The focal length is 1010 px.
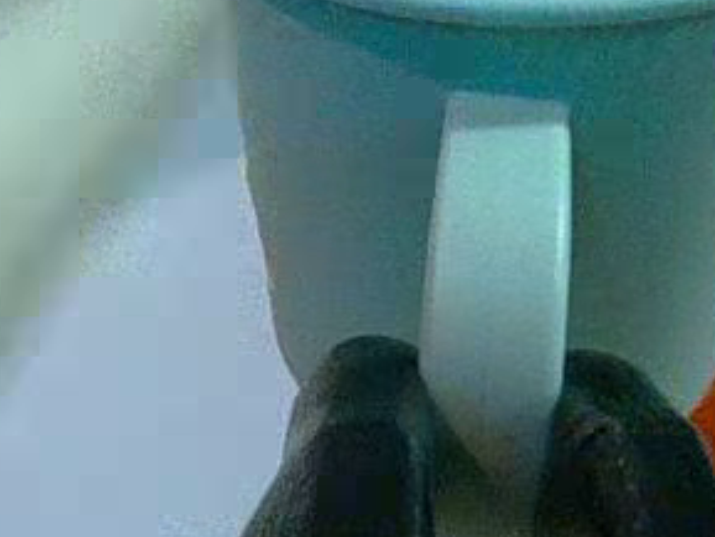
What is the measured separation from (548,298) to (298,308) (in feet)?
0.197

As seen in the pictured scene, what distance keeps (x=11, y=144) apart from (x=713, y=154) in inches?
15.80

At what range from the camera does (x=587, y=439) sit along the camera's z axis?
74 millimetres

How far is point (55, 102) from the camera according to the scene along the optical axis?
0.501 m

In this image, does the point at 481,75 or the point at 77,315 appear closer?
the point at 481,75

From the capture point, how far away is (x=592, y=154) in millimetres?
100

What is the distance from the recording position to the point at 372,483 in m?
0.068

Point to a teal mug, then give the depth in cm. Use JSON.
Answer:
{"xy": [533, 95], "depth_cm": 9.5}

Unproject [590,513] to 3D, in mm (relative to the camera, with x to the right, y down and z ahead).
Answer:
(16, 17, 69)

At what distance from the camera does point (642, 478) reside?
67 millimetres

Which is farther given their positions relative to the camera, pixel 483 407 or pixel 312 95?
pixel 312 95

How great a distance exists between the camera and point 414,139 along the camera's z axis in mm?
102

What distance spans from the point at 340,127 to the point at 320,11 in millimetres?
13

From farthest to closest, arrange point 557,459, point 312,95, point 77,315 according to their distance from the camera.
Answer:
point 77,315, point 312,95, point 557,459

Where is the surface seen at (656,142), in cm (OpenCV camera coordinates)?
(3.0, -1.3, 10.1)

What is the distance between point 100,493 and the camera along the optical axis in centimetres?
30.2

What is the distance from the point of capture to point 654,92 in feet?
0.316
